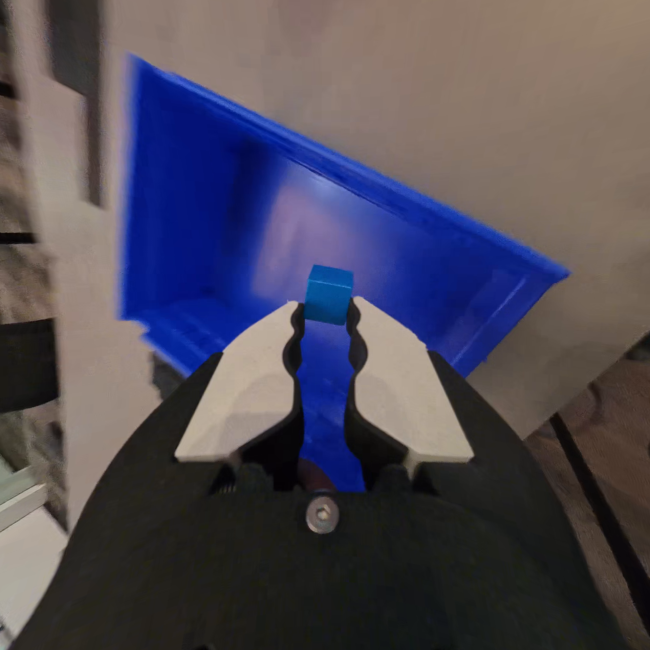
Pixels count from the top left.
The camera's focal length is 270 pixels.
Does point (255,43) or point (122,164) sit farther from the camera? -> point (122,164)
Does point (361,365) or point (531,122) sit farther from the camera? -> point (531,122)
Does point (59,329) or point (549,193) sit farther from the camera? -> point (59,329)
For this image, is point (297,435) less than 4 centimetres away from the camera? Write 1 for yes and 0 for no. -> 0
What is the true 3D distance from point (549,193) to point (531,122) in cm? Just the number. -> 4.8
